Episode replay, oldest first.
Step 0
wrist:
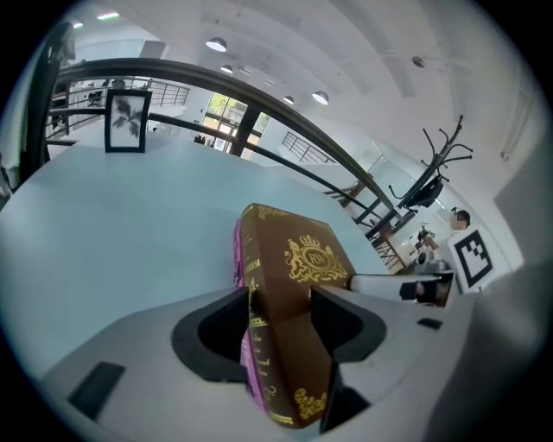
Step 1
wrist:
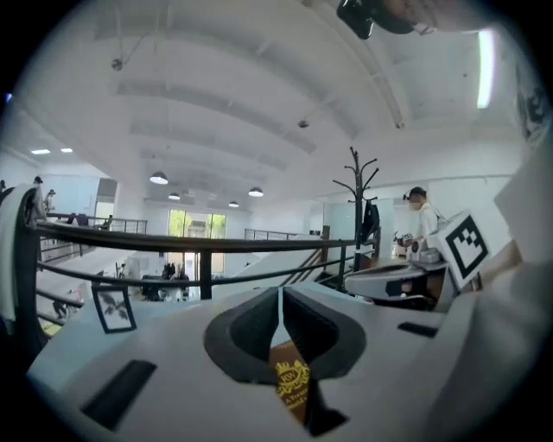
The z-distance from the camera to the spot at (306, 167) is 4223 millimeters.
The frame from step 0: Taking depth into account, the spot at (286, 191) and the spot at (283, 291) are 396 millimeters apart.
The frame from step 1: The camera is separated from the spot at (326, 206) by 4764 millimeters.
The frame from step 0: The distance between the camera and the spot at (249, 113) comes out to 445 millimeters.
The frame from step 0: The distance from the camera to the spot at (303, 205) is 450 millimeters.
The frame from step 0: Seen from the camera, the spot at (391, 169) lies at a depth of 3287 millimeters.
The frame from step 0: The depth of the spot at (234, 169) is 379 millimeters.
